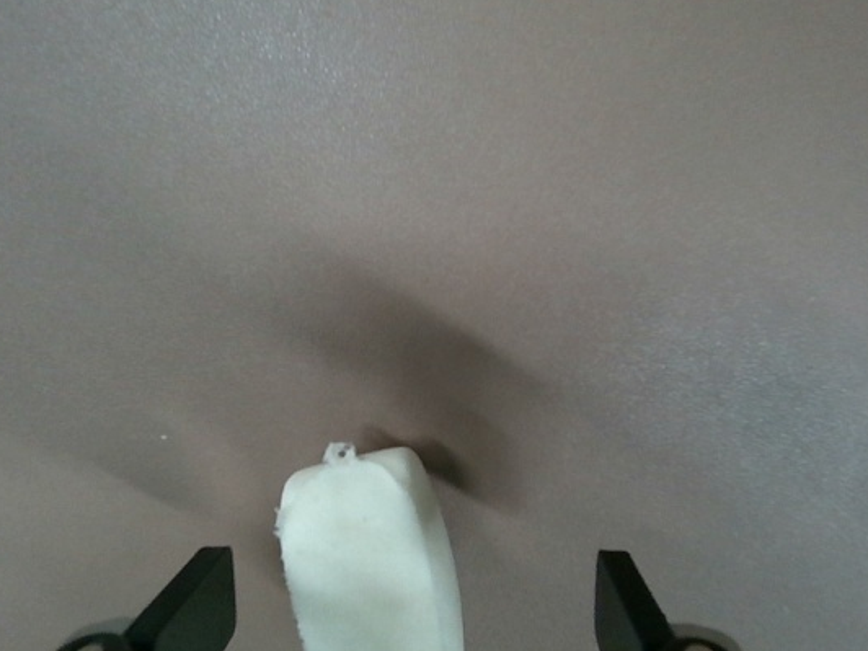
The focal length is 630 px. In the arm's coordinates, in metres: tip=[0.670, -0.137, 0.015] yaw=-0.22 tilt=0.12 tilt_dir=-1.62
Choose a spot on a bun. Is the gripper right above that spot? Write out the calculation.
Bun: pixel (376, 584)
Where the gripper would land: (414, 588)
Error right in the image ≈ -0.007 m
Error up in the image ≈ 0.013 m
Image right, in the arm's axes = (cos(yaw), sin(yaw)) = (cos(-0.22), sin(-0.22)) = (0.976, -0.218)
Image up, in the arm's axes = (-sin(yaw), cos(yaw)) = (0.218, 0.976)
Move = error right × image right + error up × image up = -0.007 × (0.976, -0.218) + 0.013 × (0.218, 0.976) = (-0.004, 0.014) m
Goal = tip + move = (0.670, -0.137) + (-0.004, 0.014) = (0.666, -0.123) m
Length of the move = √((-0.004)² + 0.014²) = 0.015 m
Lined up (within 0.02 m)? 0.015 < 0.02, so yes
